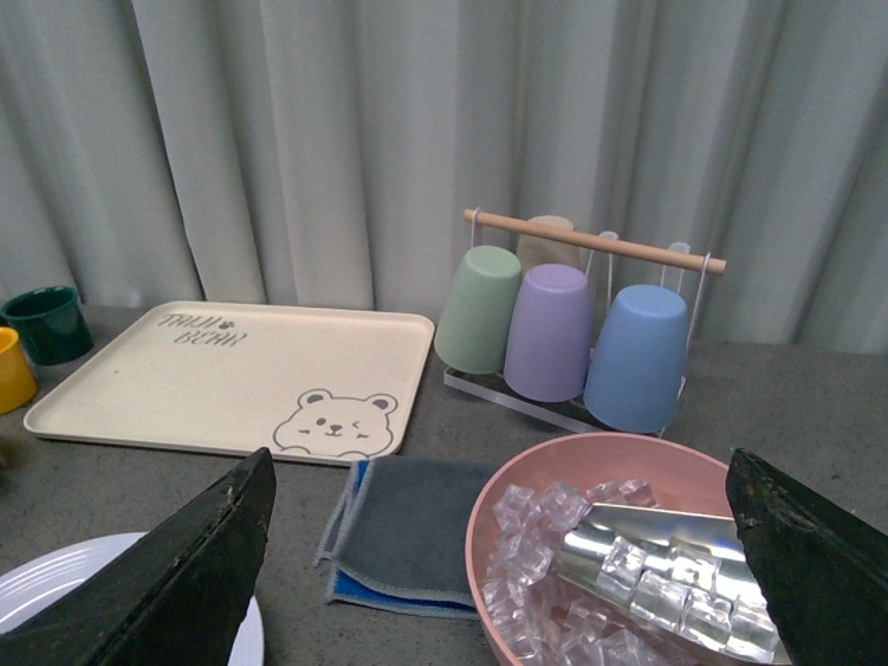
Q1. The pink bowl at (686, 477): nearer than 50 cm to the end effector's fingertips?
A1. yes

